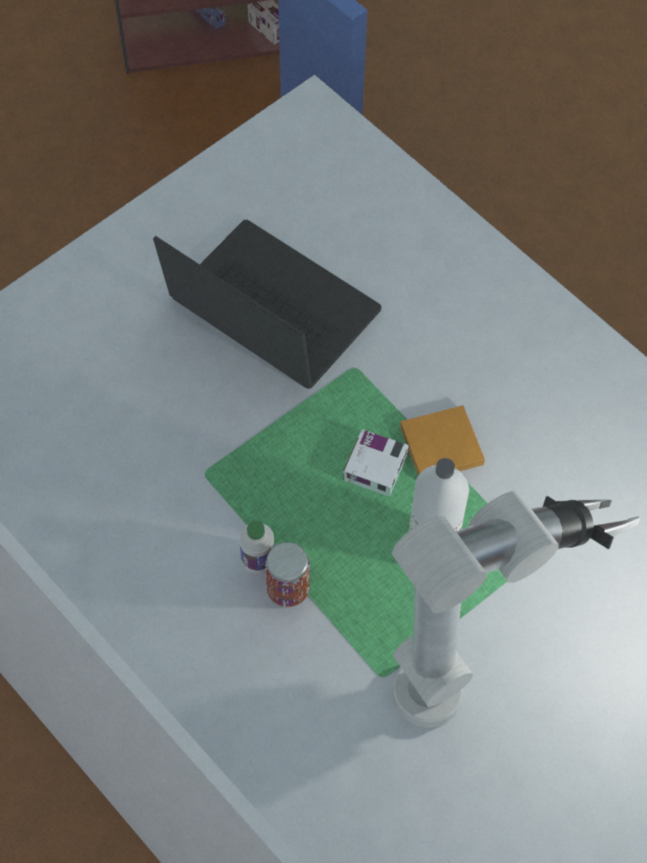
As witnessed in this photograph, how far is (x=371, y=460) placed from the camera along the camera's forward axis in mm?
2740

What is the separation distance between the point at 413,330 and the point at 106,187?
151.2 cm

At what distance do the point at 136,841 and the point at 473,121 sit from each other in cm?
215.4

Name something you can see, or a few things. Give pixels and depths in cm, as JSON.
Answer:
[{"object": "bottle", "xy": [255, 546], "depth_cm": 259.3}, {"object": "box", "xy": [375, 463], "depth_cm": 273.8}]

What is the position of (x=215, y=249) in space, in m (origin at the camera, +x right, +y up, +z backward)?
(-0.212, 0.355, -2.992)

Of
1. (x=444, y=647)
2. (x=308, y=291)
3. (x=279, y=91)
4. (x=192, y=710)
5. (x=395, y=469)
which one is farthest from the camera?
(x=279, y=91)

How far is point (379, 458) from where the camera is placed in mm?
2743

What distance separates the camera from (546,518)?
2.195m

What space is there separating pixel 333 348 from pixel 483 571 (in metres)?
0.939

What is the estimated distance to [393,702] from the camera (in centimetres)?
256.1

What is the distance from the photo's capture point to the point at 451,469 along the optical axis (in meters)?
2.426

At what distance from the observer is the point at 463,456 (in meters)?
2.762

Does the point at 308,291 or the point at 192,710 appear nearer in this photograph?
the point at 192,710

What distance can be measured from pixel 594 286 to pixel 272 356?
143.2 cm

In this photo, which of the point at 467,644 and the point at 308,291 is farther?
the point at 308,291

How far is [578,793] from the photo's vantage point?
98.19 inches

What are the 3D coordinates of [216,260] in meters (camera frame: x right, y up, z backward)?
(-0.209, 0.332, -2.980)

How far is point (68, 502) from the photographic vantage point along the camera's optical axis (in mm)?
2740
